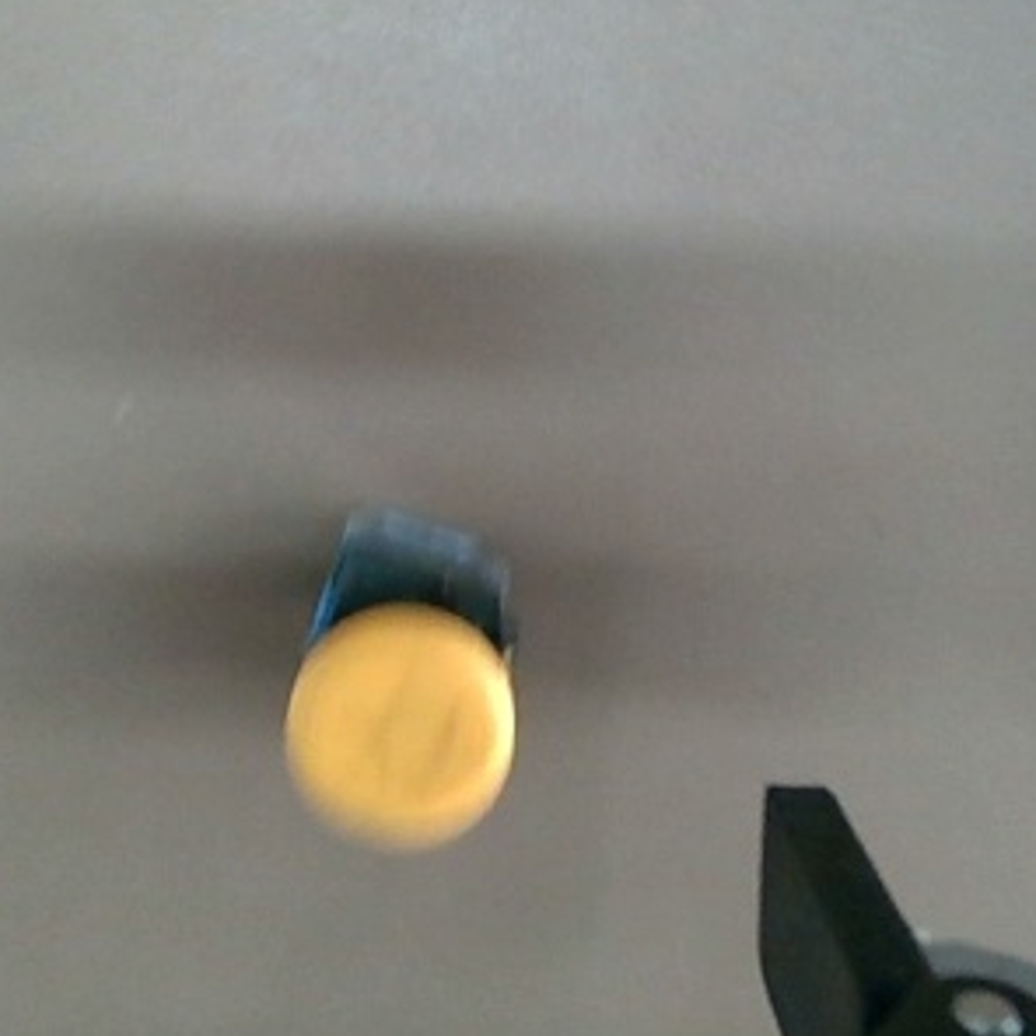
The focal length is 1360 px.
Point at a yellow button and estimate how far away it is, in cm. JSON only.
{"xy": [397, 729], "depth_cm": 22.7}
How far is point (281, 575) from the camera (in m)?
0.303
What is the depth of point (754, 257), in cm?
29.7
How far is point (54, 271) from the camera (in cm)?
29.2
